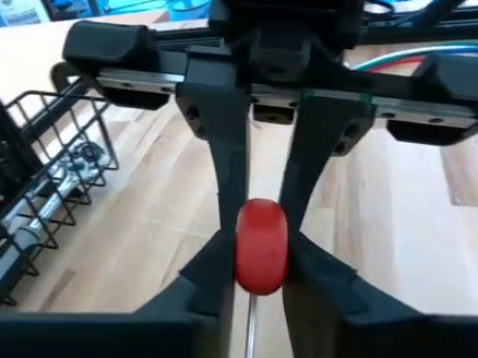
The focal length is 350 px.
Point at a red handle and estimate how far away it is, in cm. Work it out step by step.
Pixel: (261, 225)
Opposite edges: (259, 294), (264, 199)
Size in pixels = sqrt((264 - 259)^2 + (294 - 199)^2) = 95 px
Physical size: about 2.6 cm
Depth = focal length * physical size / size in pixels = 350 * 2.6 / 95 = 9.6 cm
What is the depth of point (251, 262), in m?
0.09
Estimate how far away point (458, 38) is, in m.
0.49
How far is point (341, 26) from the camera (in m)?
0.14
